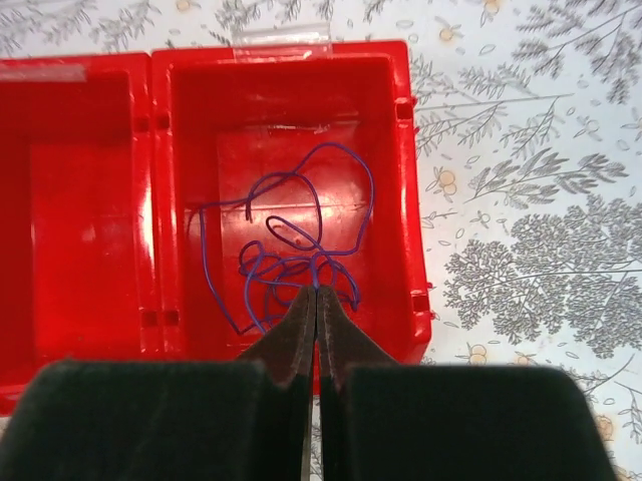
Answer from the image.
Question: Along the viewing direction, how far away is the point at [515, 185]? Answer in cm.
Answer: The camera is 26 cm from the point at [515, 185].

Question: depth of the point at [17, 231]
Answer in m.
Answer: Looks like 0.24 m.

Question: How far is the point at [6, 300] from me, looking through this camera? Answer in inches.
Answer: Looks like 9 in.

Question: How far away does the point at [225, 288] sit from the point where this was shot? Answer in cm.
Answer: Somewhere near 25 cm.

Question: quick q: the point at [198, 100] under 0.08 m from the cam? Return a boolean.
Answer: false

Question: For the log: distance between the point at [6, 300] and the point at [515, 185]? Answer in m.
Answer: Close to 0.32 m.

